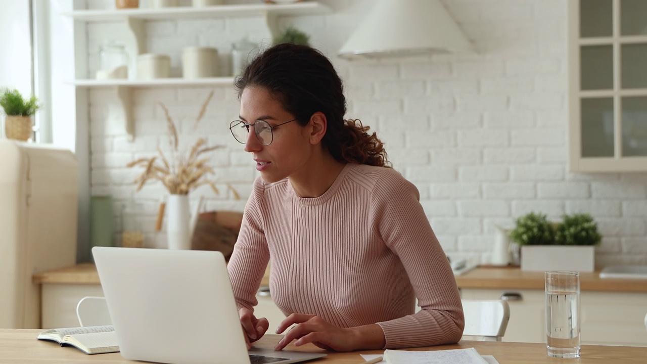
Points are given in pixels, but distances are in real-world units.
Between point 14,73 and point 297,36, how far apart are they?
144 cm

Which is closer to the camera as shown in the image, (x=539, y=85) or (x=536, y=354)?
(x=536, y=354)

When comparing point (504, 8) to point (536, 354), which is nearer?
point (536, 354)

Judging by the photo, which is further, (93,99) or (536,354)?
(93,99)

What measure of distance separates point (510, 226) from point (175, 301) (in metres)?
2.35

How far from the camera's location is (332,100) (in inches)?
69.6

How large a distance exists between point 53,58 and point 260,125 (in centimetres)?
245

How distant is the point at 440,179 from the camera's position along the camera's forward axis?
3424 mm

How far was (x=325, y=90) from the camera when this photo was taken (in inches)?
68.6

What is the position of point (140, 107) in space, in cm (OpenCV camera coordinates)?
(-93, -38, 373)

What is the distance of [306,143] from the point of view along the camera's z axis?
5.68ft

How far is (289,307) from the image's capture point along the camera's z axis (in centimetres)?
180

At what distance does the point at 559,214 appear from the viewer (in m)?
3.31

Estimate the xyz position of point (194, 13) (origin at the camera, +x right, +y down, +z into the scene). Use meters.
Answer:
(-0.62, -0.81, 3.52)

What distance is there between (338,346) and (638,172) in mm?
2244

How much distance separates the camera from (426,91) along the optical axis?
3.42 meters

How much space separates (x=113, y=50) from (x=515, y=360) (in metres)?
2.85

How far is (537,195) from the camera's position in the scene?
3.33 metres

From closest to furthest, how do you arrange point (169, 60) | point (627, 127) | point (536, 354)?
1. point (536, 354)
2. point (627, 127)
3. point (169, 60)

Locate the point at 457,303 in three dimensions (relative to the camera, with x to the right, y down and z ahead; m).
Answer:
(0.29, 0.27, 1.60)

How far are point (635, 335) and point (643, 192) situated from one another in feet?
2.49

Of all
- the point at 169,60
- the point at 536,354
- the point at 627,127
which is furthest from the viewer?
the point at 169,60

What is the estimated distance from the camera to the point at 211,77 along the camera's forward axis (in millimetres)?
3516
